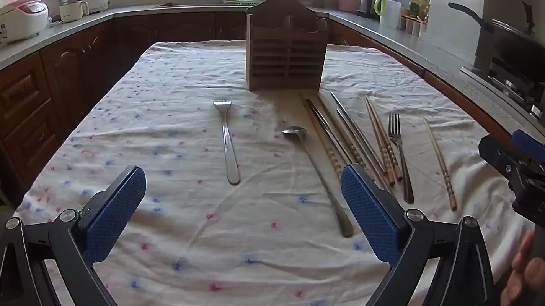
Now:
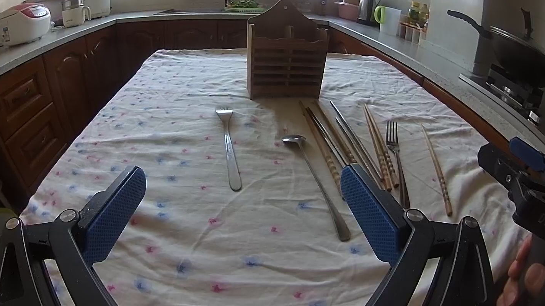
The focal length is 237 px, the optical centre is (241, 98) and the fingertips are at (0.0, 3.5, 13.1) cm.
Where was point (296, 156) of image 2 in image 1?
[297, 148]
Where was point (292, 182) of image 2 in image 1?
[293, 175]
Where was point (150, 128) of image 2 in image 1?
[146, 121]
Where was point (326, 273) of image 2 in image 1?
[328, 271]
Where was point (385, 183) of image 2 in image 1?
[388, 177]
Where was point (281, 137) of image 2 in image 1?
[280, 129]
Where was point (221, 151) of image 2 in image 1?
[219, 143]
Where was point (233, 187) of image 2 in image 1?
[231, 180]
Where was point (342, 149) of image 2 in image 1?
[344, 141]
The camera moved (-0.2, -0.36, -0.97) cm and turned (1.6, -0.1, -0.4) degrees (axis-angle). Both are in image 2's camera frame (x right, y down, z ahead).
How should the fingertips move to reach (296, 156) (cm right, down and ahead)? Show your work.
Match in image 1: (297, 148)
Lens distortion: small
Corrected for the turn = (297, 148) rotated by (-1.6, 0.1, 0.4) degrees = (297, 155)
Disparity in x = 297 − 296 = 1 px, too small to triangulate
Estimated depth ≈ 29.4 cm
Right of the camera ≈ 7.2 cm
Down from the camera ≈ 7.5 cm
From the fingertips = (right, down, depth) − fingertips = (7.2, 7.5, 29.4) − (0.0, 3.5, 13.1) = (7.2, 4.0, 16.3) cm
Would closing now pinch that exact spot? no
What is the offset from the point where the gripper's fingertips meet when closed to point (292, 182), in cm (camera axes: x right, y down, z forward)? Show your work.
Match in image 1: (293, 175)
Lens distortion: small
Corrected for the turn = (293, 175) rotated by (-1.6, 0.1, 0.4) degrees = (293, 183)
Disparity in x = 293 − 292 = 1 px, too small to triangulate
Estimated depth ≈ 25.2 cm
Right of the camera ≈ 5.9 cm
Down from the camera ≈ 9.6 cm
From the fingertips = (right, down, depth) − fingertips = (5.9, 9.6, 25.2) − (0.0, 3.5, 13.1) = (5.9, 6.1, 12.1) cm
Would closing now pinch that exact spot? no
